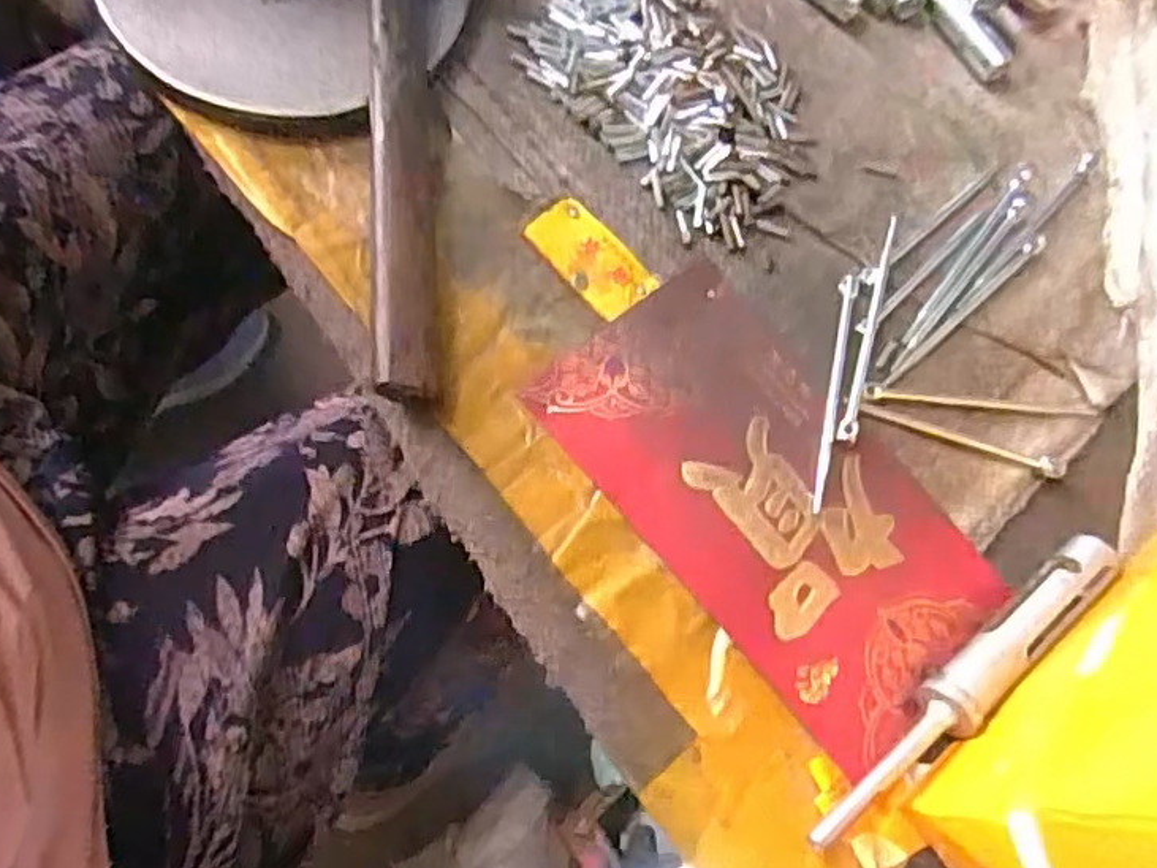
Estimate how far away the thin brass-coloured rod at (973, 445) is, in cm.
29.9
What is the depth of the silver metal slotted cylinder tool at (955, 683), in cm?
26.6
